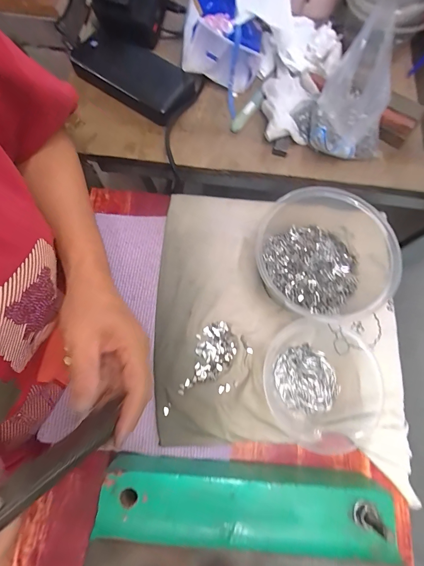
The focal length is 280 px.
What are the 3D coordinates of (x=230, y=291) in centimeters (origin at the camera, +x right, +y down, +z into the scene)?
(2.2, 1.1, 33.4)

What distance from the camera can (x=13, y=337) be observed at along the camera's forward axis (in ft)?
0.696

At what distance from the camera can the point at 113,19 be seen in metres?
0.361

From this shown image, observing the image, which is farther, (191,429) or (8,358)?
(191,429)

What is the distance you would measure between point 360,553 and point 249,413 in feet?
0.444

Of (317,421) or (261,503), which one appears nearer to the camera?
(261,503)

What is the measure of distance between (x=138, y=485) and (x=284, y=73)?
0.491 meters

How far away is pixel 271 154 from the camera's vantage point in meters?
0.365

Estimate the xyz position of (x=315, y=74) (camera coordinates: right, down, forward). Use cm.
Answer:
(13.3, -26.6, 36.9)

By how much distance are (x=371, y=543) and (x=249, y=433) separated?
12.5cm

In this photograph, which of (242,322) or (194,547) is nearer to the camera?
(194,547)

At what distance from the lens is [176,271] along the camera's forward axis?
34.1 centimetres

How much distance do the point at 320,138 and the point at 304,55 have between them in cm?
13.5

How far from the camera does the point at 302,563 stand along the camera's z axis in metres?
0.215

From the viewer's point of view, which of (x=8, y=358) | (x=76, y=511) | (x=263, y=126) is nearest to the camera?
(x=8, y=358)

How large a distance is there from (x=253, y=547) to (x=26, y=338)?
0.252 m

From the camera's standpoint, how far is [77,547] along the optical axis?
269mm

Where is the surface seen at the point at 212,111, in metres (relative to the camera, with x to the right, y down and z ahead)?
(0.001, -0.223, 0.375)

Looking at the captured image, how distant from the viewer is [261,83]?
389mm

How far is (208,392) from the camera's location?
297 mm

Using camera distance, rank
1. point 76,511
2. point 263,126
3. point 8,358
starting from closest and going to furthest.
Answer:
point 8,358 → point 76,511 → point 263,126

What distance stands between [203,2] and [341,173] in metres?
0.272

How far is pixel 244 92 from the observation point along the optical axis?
1.269 feet
